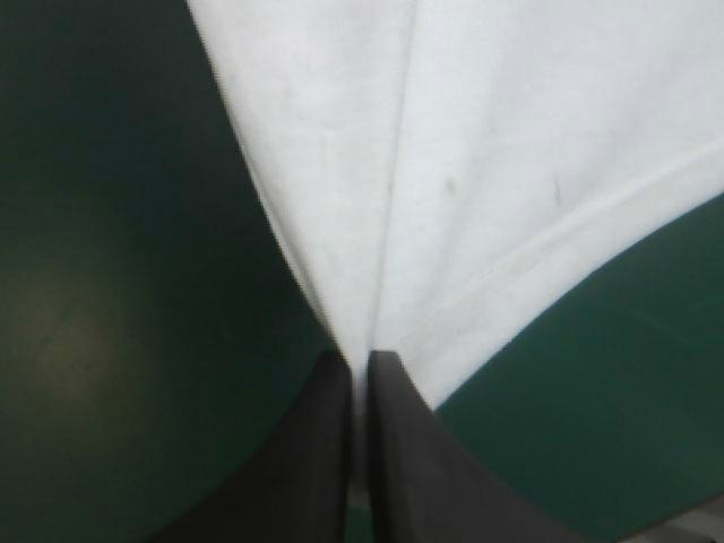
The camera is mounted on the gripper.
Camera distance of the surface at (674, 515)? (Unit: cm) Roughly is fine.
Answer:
26 cm
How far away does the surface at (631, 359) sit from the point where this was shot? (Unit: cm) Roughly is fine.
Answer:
26 cm
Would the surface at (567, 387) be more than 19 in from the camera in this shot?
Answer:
no
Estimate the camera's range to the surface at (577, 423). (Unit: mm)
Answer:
255 mm
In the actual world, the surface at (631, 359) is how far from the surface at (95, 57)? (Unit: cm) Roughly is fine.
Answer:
26 cm
